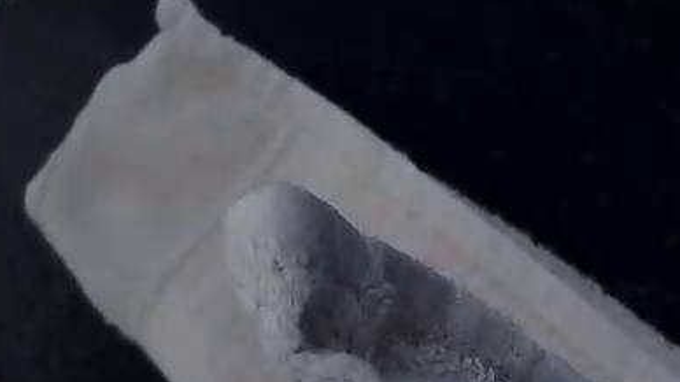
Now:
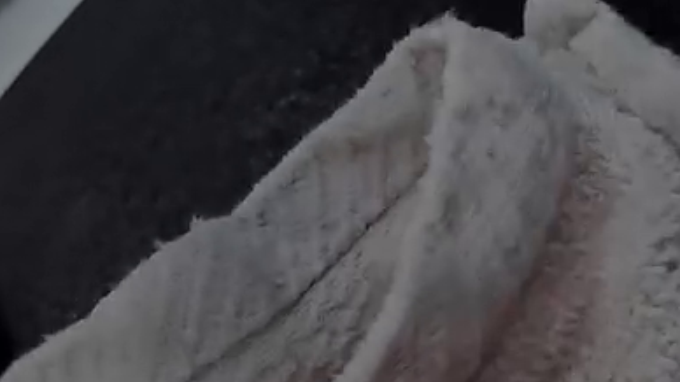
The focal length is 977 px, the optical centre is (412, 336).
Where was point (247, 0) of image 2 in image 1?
[48, 76]
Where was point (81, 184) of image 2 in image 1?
out of view
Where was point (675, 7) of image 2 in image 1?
[280, 39]
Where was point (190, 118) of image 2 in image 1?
[22, 156]
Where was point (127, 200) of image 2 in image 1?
out of view
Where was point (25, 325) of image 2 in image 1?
out of view
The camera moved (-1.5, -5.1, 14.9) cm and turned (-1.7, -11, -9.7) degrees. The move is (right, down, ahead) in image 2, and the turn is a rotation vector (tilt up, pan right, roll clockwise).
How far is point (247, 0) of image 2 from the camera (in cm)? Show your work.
In image 1: (48, 76)
Lens distortion: too large to triangulate
Depth by eye ~ 27.0 cm
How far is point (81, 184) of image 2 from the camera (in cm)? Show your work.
In image 1: out of view, so can't triangulate
Depth by eye ~ 28.6 cm
